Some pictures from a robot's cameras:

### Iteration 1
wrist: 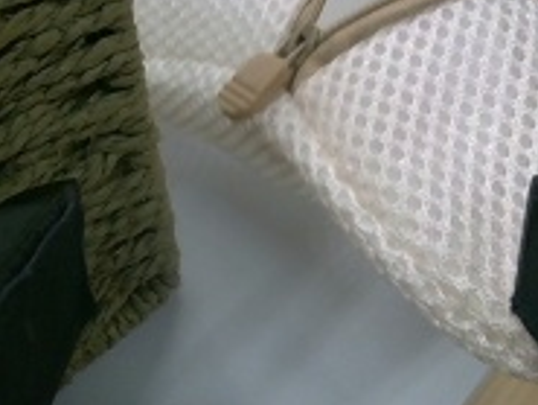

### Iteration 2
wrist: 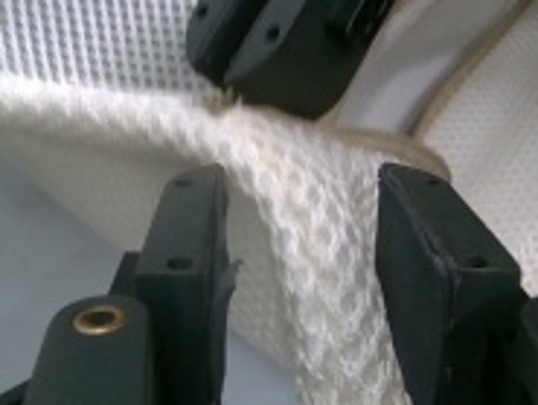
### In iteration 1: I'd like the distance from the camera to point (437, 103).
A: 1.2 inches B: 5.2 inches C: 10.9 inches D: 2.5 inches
B

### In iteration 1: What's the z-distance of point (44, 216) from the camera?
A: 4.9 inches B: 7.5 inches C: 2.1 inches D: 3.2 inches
D

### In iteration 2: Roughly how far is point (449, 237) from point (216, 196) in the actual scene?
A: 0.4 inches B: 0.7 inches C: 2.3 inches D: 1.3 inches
D

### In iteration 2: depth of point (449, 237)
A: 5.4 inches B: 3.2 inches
B

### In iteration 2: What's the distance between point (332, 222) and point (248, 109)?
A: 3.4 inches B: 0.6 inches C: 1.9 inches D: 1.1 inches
D

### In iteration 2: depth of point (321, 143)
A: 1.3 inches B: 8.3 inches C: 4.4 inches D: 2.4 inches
C

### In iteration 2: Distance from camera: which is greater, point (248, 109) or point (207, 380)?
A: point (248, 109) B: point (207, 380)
A

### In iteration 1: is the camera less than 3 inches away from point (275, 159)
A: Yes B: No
B

